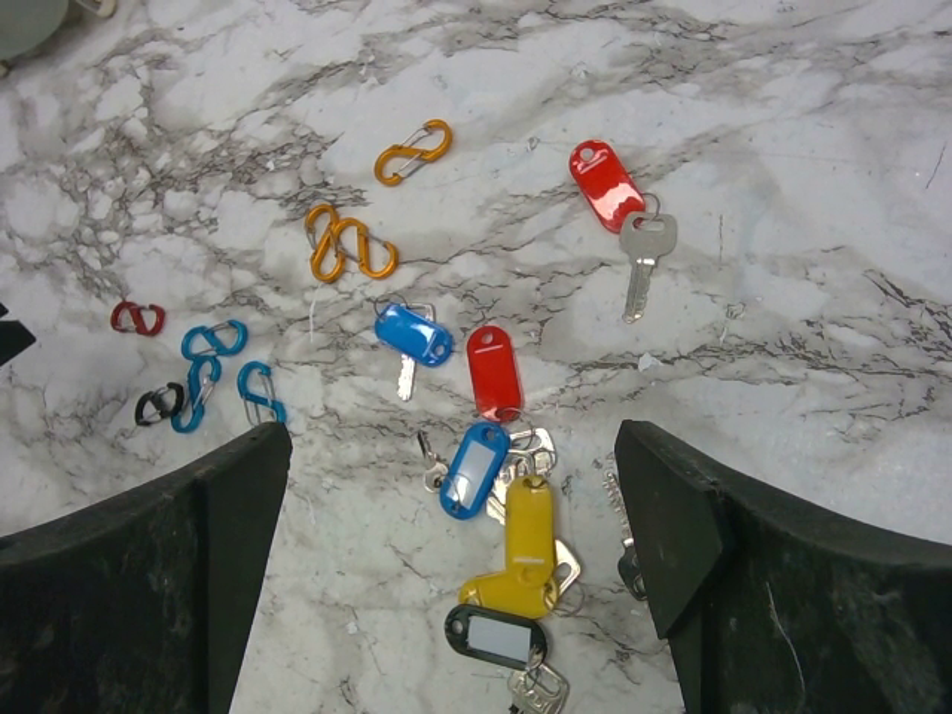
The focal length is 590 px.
| end effector lateral offset to the red-tagged key @ column 600, row 174 (meters; count right as positive) | 0.07 |
| the blue tag @ column 484, row 446 left or right of hand | right |
| fingertips → the red clip @ column 140, row 327 (meters) | 0.34 |
| gripper lateral delta to the yellow tag @ column 524, row 591 (meters; count right as positive) | 0.03 |
